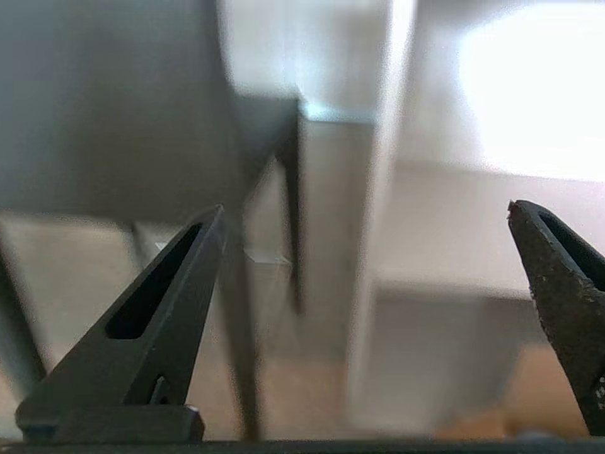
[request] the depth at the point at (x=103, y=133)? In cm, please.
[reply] 37.9
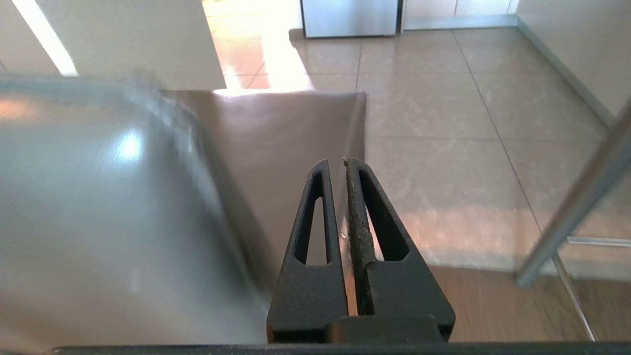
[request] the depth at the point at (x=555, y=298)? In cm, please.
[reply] 78.4
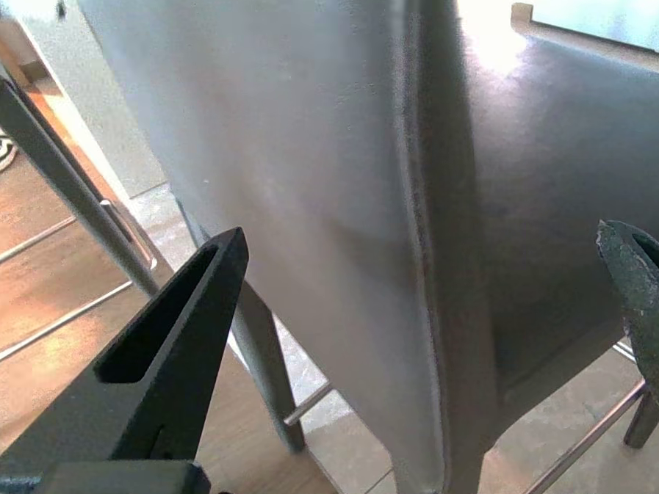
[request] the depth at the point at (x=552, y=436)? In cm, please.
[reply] 69.2
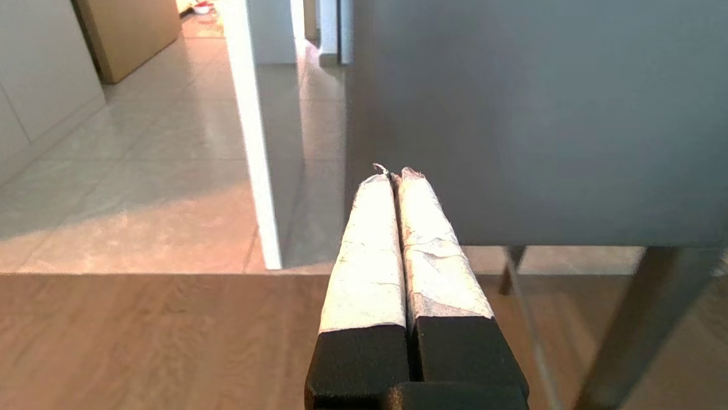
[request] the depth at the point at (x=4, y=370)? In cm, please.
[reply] 83.5
